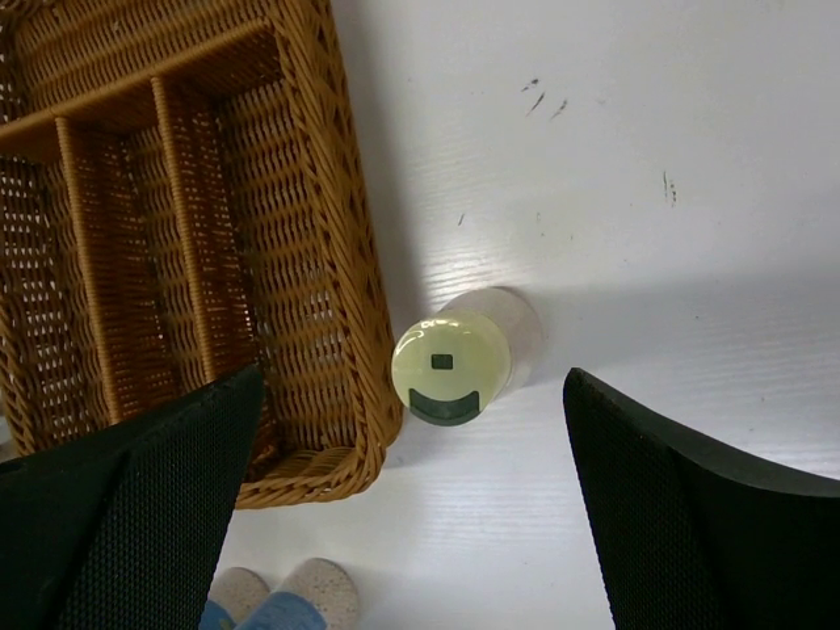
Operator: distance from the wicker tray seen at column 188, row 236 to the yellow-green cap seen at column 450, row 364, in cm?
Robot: The distance is about 19.3 cm.
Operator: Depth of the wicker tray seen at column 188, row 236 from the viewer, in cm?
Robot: I'd estimate 30.9 cm.
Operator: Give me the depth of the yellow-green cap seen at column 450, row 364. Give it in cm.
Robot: It's 21.4 cm away.
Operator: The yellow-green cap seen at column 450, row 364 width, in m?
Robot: About 0.052 m across.
